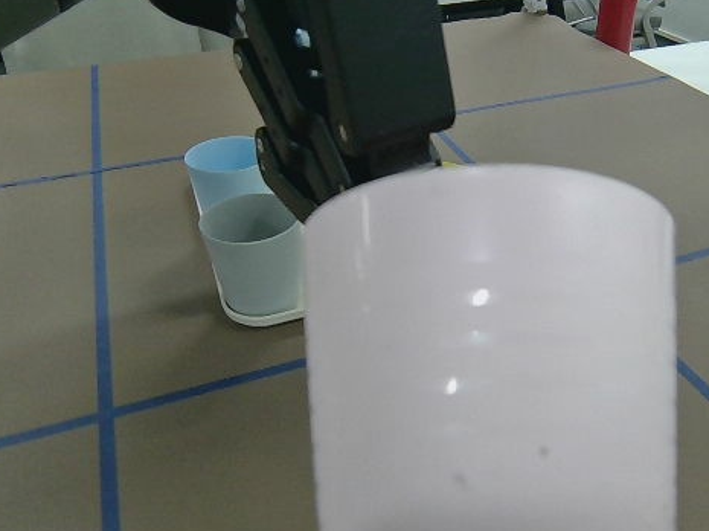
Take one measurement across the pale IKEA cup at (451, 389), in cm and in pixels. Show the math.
Actual size: about 7.5 cm
Opposite edges: (310, 389), (674, 389)
Size in pixels = 674 - 310 = 364 px
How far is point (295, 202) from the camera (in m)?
0.247
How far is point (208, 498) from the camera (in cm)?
43.0
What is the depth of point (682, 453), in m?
0.459
